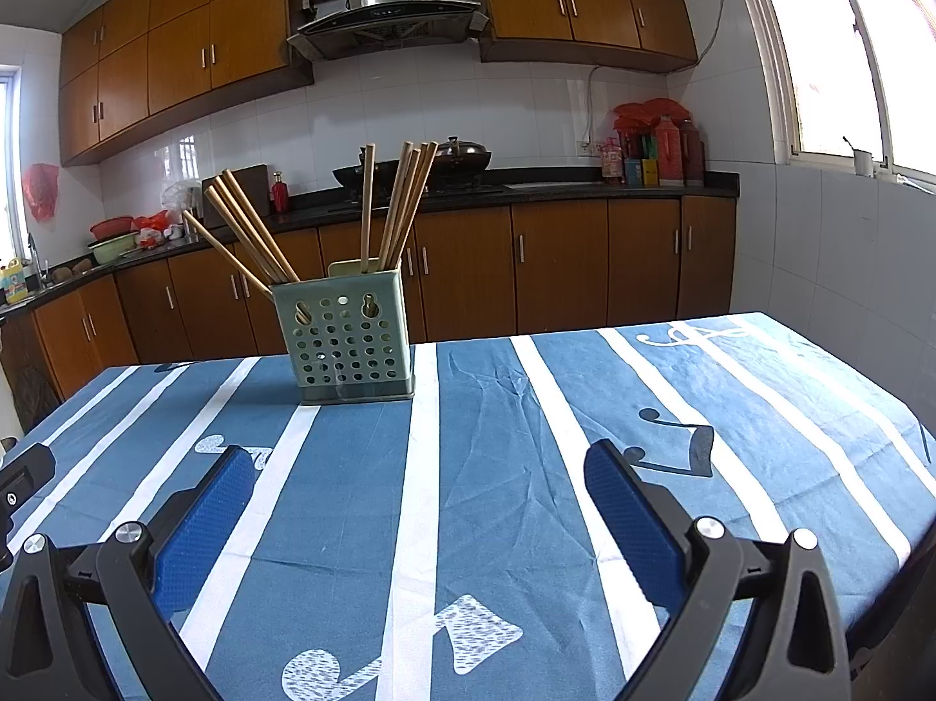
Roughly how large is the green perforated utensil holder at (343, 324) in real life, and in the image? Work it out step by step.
Actual size ≈ 15.3 cm
Edge pixels: (333, 263), (352, 401)
Size in the image = √((352 - 333)² + (401 - 263)²) = 139 px
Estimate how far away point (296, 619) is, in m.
0.185
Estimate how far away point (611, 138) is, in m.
1.761
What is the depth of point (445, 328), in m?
1.628
